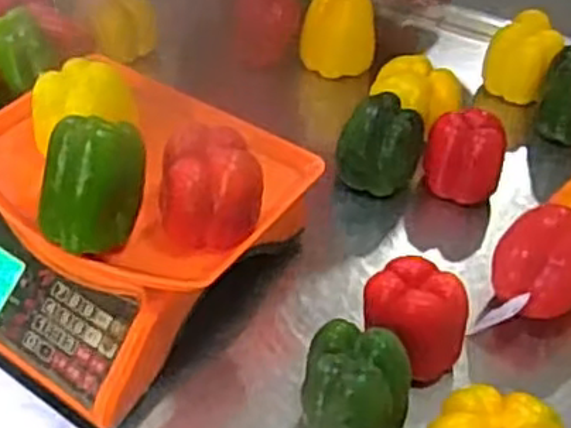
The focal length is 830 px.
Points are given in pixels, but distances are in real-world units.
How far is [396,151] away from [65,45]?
47.1 centimetres

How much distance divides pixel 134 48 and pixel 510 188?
49.9 centimetres

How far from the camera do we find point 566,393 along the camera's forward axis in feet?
2.505

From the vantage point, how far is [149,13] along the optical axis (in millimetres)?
1055

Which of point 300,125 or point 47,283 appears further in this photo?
point 300,125

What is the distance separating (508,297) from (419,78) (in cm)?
29.2

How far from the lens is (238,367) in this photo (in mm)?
751

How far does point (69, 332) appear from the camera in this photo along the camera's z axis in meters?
0.692

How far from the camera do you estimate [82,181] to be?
2.012 feet

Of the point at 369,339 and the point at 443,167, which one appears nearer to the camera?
the point at 369,339

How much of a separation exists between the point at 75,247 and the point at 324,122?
0.521 metres

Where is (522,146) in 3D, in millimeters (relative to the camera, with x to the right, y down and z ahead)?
(288, -85, 1059)

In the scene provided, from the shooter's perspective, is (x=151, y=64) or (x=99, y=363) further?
(x=151, y=64)

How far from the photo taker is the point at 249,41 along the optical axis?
3.597 feet

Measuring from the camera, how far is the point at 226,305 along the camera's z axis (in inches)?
31.84

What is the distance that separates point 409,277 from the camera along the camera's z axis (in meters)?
0.726

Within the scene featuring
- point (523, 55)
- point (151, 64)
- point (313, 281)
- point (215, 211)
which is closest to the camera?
point (215, 211)

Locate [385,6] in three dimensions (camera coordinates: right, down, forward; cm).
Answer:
(15.1, -31.7, 128.0)

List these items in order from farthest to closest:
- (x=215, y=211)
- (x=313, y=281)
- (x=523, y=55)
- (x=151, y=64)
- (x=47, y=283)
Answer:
(x=151, y=64), (x=523, y=55), (x=313, y=281), (x=47, y=283), (x=215, y=211)

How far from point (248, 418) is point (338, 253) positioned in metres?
0.217

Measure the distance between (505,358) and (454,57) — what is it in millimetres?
492

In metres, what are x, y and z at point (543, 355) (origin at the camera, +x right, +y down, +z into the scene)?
(0.233, 0.128, 0.801)

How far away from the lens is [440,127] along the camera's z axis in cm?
90.1
